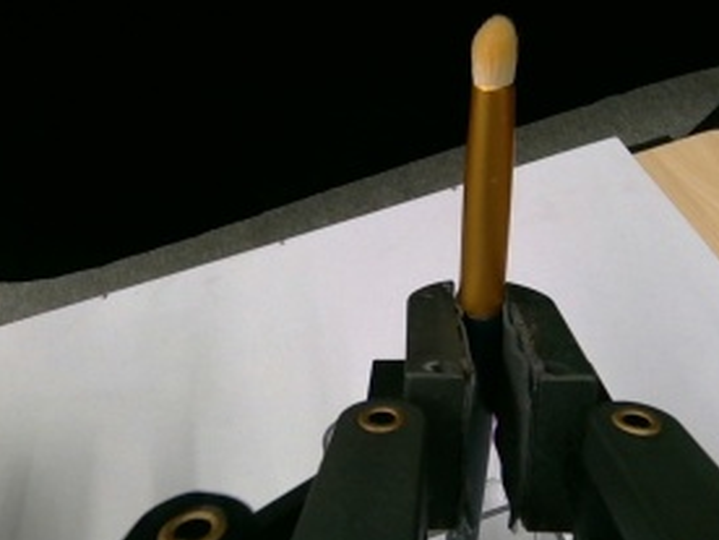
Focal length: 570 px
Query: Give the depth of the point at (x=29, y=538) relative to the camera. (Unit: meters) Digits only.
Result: 0.307
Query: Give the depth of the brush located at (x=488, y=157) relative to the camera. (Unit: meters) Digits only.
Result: 0.086
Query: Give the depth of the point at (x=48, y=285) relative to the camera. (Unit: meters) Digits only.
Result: 1.390
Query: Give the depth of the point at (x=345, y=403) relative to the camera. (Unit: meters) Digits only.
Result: 0.311
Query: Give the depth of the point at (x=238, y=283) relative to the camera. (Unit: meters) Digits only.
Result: 0.384
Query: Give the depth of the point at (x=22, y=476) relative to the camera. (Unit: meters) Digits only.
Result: 0.330
